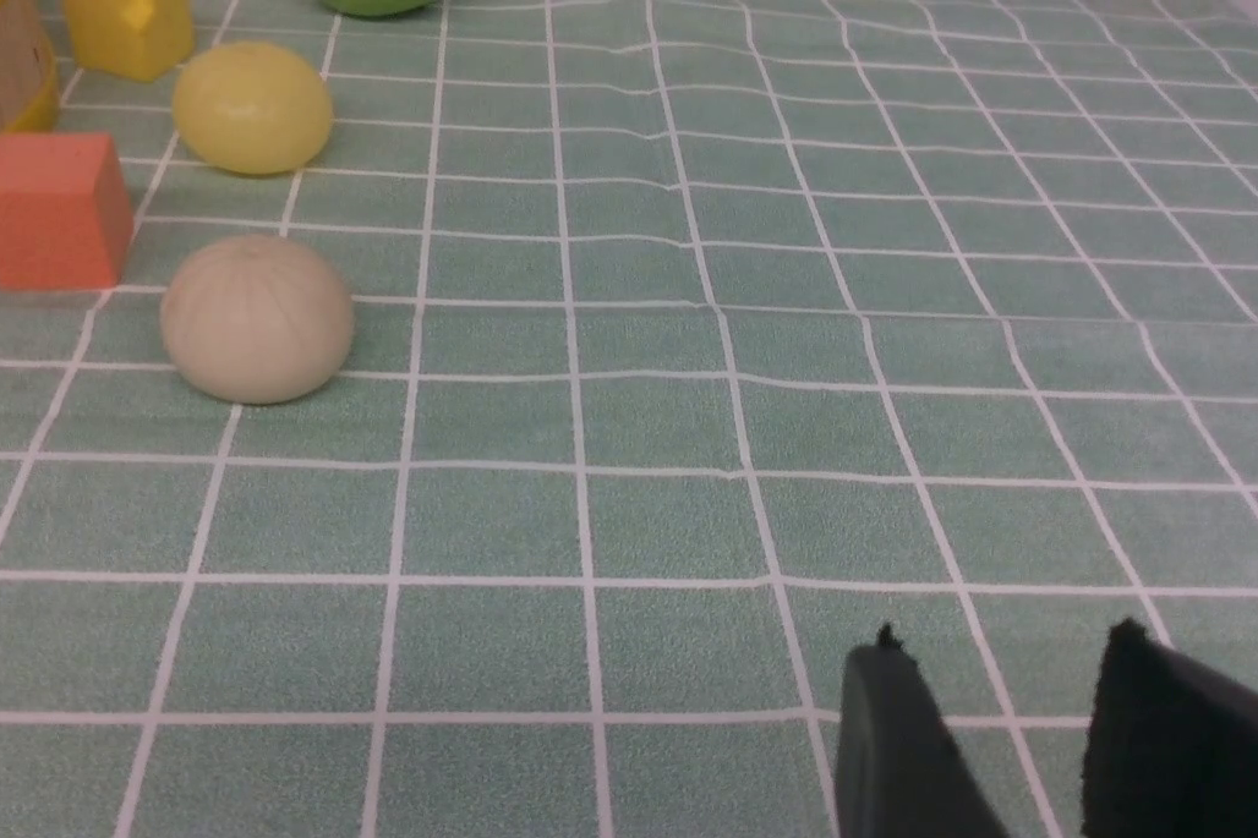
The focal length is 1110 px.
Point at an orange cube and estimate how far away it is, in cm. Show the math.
Location: (47, 193)
Edge pixels: (51, 132), (51, 289)
Apparent size = 289 - 132 = 157 px
True size: about 4.8 cm
Distance from the camera = focal length * true size / apparent size = 1110 * 4.8 / 157 = 33.9 cm
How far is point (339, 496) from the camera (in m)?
0.293
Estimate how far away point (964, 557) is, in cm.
28.8
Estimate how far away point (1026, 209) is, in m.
0.425
